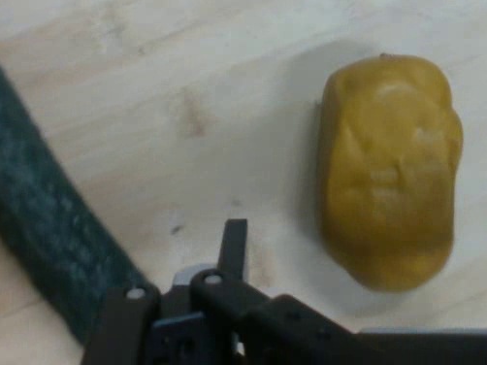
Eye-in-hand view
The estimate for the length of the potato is 0.09 metres.
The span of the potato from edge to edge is 0.05 metres.
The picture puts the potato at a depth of 0.22 metres.
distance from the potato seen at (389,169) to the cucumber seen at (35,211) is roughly 0.14 metres
